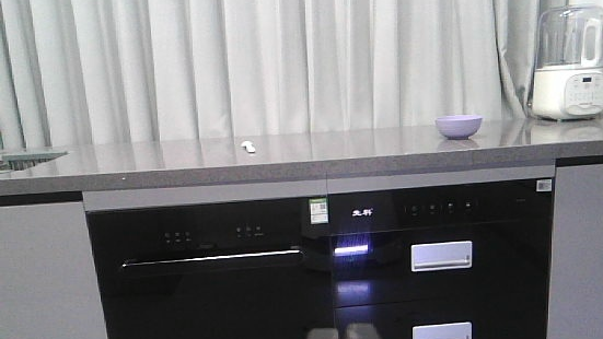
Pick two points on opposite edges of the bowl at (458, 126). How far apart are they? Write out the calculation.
Actual span ≈ 11.3 cm
Endpoints: (437, 126), (478, 126)
Span in pixels = 478 - 437 = 41 px
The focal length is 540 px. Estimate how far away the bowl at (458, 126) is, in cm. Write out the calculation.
Depth = focal length * actual span / span in pixels = 540 * 11.3 / 41 = 148.8 cm
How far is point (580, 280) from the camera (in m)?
1.490
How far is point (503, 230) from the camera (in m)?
1.435
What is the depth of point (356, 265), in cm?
142.6
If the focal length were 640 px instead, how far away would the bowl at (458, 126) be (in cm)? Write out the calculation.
Depth = focal length * actual span / span in pixels = 640 * 11.3 / 41 = 176.4 cm
